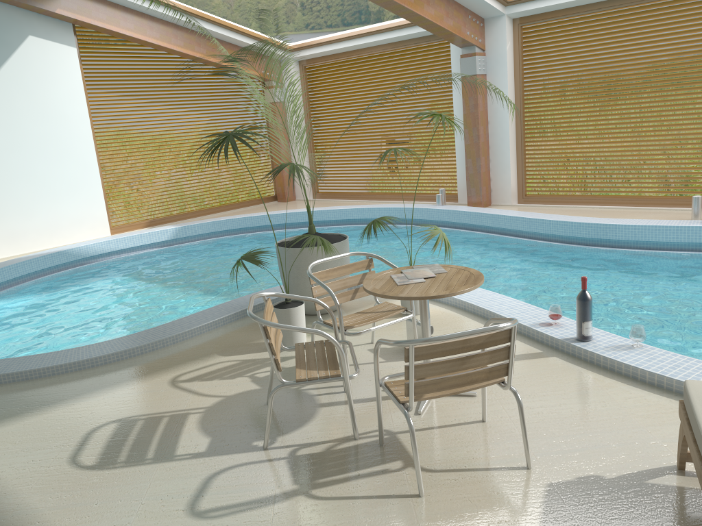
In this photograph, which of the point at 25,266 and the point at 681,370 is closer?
the point at 681,370

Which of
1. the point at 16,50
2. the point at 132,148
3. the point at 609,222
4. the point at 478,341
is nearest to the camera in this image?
the point at 478,341

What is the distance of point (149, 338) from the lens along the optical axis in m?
4.94

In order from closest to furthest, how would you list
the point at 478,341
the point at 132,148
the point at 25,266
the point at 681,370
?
the point at 478,341
the point at 681,370
the point at 25,266
the point at 132,148

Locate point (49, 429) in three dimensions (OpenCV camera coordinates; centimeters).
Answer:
(-183, 101, 368)

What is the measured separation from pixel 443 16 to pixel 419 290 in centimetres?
692

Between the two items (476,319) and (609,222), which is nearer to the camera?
(476,319)

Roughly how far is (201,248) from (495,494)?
8578 mm

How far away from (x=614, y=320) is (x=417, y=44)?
7387mm

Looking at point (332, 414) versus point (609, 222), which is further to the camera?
point (609, 222)

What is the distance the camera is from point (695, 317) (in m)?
5.22

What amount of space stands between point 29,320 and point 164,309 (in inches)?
62.9

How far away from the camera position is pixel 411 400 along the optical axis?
2.72 m

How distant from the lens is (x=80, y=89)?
10408mm

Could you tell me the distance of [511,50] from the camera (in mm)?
9851

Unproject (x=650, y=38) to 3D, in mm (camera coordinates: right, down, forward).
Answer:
(4323, -3246, 8763)

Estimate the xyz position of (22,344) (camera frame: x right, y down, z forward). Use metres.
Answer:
(-3.34, 0.83, 6.18)

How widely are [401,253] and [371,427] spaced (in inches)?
217

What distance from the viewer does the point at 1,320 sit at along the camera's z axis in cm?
717

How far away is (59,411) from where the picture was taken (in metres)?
3.93

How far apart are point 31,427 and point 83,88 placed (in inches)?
324

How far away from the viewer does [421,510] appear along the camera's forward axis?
2611 mm

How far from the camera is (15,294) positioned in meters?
8.41
